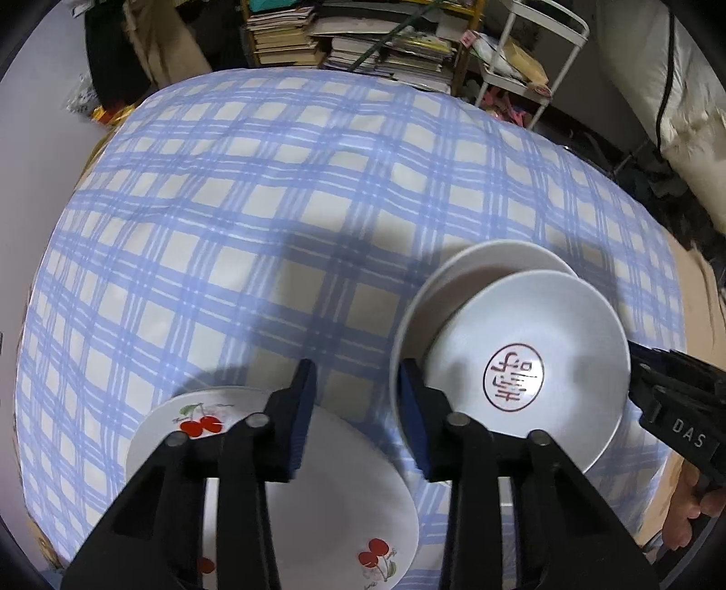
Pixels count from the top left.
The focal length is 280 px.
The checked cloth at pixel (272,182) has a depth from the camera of 0.199 m.
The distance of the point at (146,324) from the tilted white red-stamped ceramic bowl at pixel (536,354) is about 0.260 m.
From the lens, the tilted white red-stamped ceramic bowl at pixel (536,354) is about 0.132 m away.
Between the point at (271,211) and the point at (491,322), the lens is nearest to the point at (491,322).
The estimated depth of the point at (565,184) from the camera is 0.222 m.
